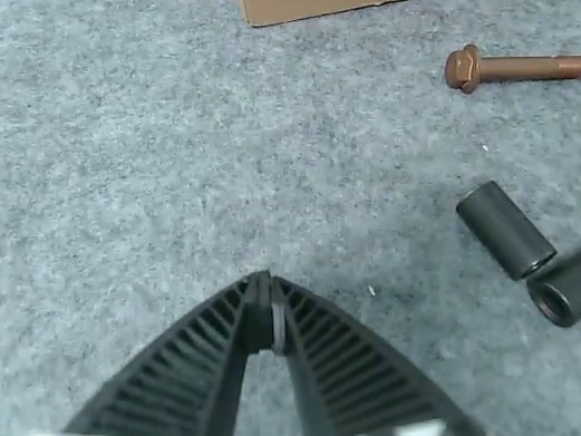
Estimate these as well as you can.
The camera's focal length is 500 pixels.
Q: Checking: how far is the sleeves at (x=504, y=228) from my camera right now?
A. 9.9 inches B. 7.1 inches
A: B.
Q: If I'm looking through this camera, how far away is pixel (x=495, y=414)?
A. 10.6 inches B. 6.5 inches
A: B.
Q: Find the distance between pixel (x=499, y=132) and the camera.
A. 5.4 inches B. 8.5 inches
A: B.
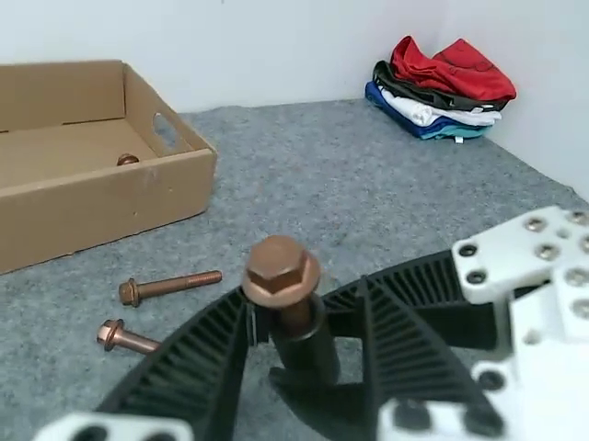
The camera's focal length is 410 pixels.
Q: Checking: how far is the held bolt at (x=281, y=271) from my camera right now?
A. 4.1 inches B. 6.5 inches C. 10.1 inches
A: A.
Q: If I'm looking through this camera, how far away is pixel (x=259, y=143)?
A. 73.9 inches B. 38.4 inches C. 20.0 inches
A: C.
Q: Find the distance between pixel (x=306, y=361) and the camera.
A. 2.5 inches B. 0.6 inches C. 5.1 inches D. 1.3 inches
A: C.
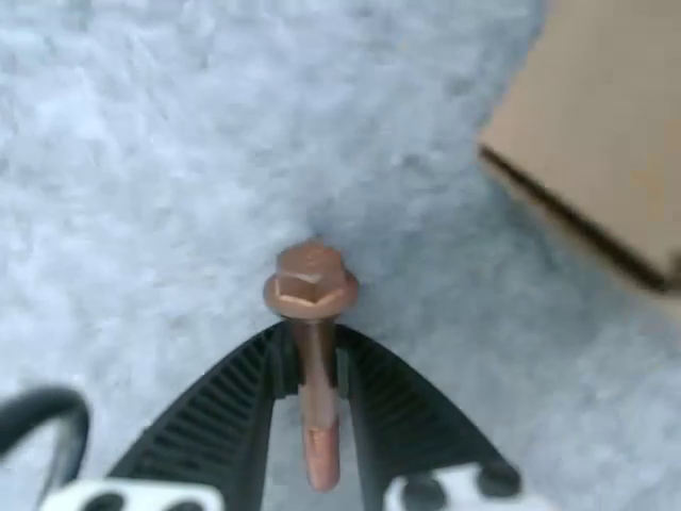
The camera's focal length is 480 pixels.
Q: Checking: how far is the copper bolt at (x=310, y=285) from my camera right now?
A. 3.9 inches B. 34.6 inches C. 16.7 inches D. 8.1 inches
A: A.
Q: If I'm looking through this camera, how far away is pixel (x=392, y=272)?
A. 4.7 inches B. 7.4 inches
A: A.
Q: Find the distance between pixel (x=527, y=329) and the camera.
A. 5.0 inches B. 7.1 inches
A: A.
